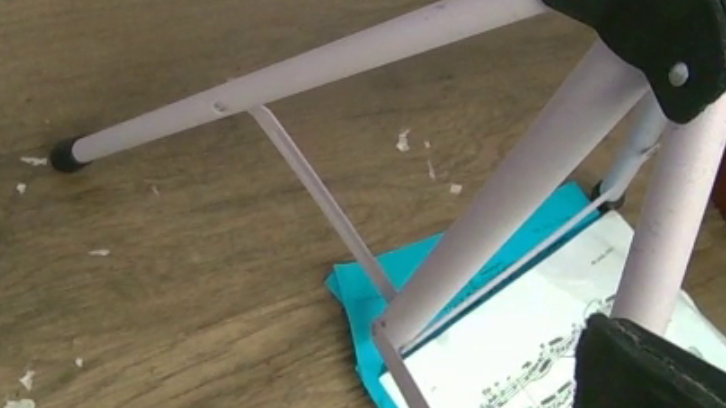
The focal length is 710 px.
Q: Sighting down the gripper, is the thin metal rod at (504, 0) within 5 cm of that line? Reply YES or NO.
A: NO.
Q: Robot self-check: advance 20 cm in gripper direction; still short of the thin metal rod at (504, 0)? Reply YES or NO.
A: NO.
